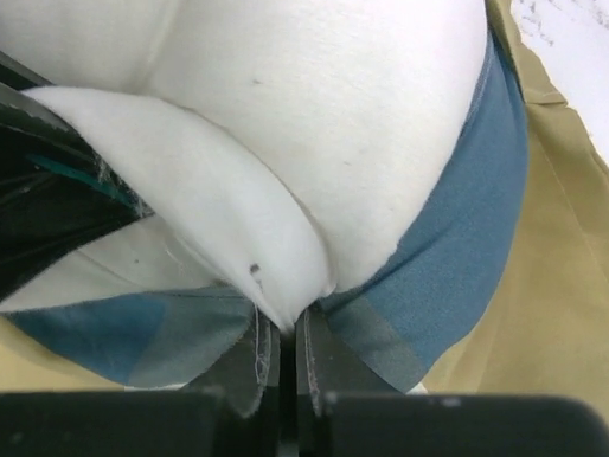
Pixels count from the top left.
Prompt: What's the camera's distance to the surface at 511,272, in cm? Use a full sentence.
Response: The distance between the lens and the surface at 511,272 is 27.6 centimetres.

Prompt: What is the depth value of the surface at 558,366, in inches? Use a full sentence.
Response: From where the picture was taken, the surface at 558,366 is about 10.4 inches away.

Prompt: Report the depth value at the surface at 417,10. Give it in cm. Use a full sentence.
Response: The depth of the surface at 417,10 is 10.6 centimetres.

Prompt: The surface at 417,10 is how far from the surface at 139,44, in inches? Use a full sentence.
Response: Going straight from the surface at 139,44 to the surface at 417,10 covers 2.5 inches.

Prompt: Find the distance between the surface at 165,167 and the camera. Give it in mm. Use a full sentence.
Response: Along the camera's viewing axis, the surface at 165,167 is 97 millimetres out.

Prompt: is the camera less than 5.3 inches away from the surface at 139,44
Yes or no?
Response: Yes

